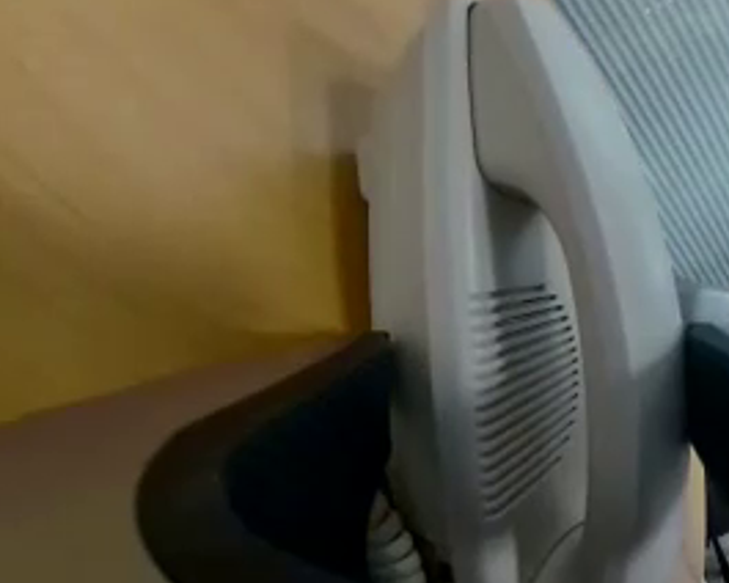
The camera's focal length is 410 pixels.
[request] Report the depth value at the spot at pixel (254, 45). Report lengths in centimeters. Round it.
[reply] 13cm.
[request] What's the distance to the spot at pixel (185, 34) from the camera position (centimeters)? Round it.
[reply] 11cm.
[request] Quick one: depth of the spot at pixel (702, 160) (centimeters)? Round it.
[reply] 62cm.
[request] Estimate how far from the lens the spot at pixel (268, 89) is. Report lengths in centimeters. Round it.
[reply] 13cm.
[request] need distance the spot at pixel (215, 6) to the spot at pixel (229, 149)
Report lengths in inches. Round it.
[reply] 2in.
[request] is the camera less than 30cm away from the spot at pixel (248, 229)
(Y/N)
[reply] Y.
